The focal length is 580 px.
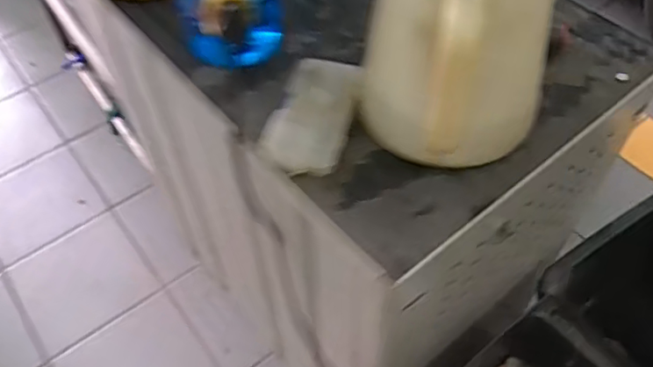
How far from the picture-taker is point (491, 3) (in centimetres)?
42.4

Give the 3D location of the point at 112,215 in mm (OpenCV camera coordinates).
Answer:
(-580, 87, 1578)

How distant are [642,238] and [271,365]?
0.894 metres

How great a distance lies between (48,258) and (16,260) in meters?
0.079

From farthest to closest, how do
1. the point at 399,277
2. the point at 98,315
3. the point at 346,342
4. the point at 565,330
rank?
the point at 98,315 > the point at 565,330 > the point at 346,342 > the point at 399,277

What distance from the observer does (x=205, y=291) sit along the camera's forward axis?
1374mm

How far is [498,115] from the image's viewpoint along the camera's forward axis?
1.731ft

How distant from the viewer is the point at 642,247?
1.344m

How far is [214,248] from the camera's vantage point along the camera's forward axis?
116.3 cm

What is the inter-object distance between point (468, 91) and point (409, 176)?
0.428 feet

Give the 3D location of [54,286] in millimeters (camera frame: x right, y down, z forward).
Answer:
(-689, 262, 1476)

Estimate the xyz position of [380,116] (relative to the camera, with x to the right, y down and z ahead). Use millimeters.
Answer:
(53, -66, 570)

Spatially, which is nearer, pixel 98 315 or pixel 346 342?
pixel 346 342

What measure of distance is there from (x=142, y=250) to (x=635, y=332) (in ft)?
4.098

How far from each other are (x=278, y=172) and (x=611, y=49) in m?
0.415

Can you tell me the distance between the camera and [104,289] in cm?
152.8

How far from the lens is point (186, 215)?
1147 mm

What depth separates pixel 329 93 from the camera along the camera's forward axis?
0.618m

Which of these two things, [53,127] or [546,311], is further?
[53,127]

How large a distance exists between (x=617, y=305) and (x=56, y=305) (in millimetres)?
1371

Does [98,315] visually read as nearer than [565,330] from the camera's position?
No

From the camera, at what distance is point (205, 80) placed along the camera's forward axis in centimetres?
66.7

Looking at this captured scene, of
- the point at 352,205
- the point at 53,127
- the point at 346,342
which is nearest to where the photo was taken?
the point at 352,205
